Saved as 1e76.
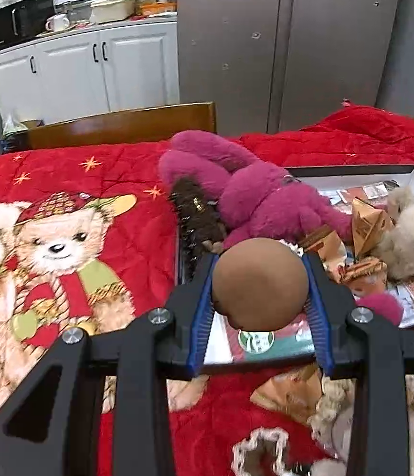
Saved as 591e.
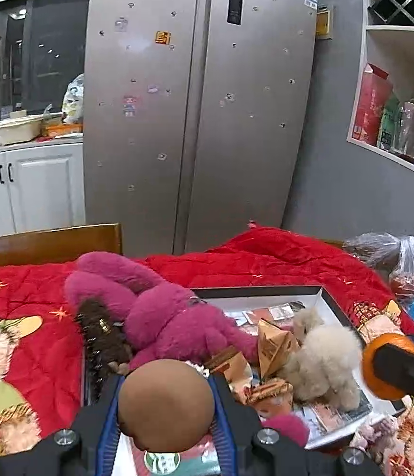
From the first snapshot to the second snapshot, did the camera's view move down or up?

up

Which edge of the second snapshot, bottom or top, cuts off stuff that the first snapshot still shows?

bottom

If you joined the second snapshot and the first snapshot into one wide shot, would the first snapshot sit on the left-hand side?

yes

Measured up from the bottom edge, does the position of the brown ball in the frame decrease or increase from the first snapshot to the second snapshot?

decrease

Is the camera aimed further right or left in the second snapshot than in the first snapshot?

right

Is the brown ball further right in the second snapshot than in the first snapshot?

no

